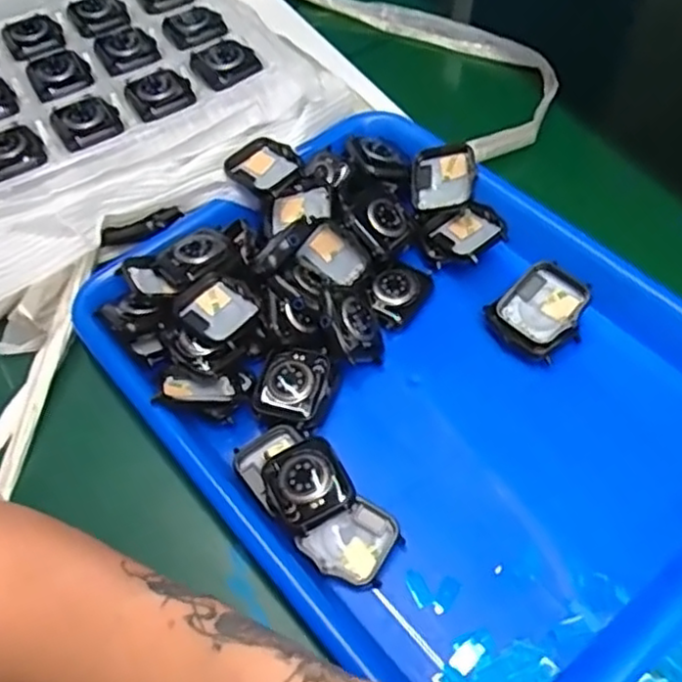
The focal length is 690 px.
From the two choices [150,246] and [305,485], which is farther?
[150,246]

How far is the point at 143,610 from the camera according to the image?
0.247 meters

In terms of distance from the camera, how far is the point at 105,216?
0.423 m

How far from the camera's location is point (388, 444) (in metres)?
0.362

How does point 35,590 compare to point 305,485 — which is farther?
point 305,485

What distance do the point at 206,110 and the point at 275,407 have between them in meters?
0.201

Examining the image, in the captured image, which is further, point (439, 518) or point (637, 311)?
point (637, 311)

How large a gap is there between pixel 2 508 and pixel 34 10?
384 mm

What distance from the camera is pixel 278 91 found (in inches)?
17.77

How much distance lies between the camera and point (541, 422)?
36.5 cm

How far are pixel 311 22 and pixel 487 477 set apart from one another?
431 mm

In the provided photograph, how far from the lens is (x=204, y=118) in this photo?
43.6cm

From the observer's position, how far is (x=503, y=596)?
1.028 feet

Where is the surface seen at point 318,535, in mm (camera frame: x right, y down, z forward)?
(-11, 94, 328)

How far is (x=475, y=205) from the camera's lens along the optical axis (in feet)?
1.374

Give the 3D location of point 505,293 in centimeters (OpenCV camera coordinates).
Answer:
(9.2, -2.6, 39.4)

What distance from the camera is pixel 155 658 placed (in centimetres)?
23.7

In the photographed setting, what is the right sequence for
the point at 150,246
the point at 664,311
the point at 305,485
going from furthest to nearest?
the point at 150,246, the point at 664,311, the point at 305,485

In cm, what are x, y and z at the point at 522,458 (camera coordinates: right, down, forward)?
(9.3, 6.1, 35.6)

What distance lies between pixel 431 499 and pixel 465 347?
0.090 metres

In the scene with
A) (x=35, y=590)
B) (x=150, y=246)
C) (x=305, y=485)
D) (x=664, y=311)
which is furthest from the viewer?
(x=150, y=246)

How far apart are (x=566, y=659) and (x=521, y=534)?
0.058m

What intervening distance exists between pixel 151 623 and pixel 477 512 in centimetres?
16.8
